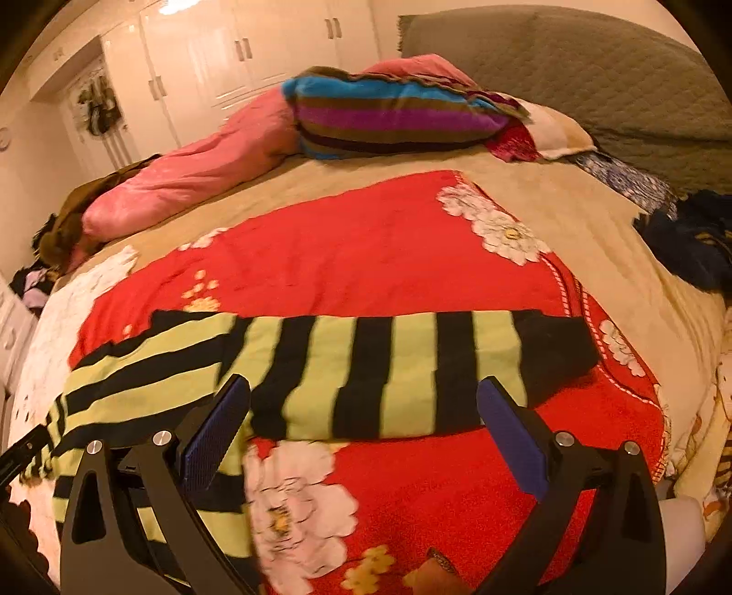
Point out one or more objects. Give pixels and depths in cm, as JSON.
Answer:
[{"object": "black cuff", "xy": [554, 353], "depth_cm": 21.7}]

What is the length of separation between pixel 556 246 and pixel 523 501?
1.166 ft

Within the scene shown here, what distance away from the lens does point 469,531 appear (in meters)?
0.149

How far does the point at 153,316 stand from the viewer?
0.346 metres

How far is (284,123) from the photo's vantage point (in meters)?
0.644

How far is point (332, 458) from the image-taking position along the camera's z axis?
21.4 centimetres

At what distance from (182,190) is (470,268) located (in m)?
0.763

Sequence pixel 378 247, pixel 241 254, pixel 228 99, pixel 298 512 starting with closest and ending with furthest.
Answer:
pixel 298 512 → pixel 378 247 → pixel 241 254 → pixel 228 99

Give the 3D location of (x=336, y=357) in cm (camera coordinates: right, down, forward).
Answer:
(-2.8, 5.7, 27.8)

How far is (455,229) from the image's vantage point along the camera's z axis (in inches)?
15.40

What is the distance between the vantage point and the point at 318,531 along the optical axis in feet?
0.543

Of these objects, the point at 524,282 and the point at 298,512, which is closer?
the point at 298,512

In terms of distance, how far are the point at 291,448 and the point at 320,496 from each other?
54mm

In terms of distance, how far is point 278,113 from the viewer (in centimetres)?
62.8

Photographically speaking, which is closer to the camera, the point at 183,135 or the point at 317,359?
the point at 317,359

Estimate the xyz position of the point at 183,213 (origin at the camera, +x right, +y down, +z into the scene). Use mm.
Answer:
(-528, -256, 670)

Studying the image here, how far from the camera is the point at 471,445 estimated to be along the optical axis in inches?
7.94

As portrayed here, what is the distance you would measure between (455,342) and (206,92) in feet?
8.837
